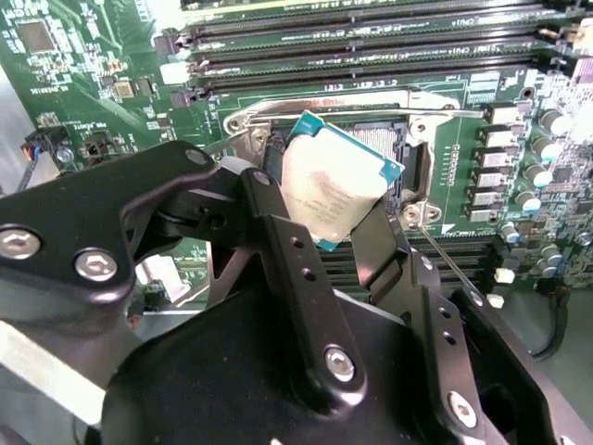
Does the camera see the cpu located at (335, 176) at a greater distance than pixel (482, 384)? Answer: Yes
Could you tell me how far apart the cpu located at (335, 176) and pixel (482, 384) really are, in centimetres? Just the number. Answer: 8.5
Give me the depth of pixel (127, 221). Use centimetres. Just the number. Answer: 7.9
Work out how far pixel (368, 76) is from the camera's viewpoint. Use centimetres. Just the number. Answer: 14.9
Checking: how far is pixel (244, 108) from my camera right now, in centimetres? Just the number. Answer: 16.2
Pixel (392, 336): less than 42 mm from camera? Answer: No
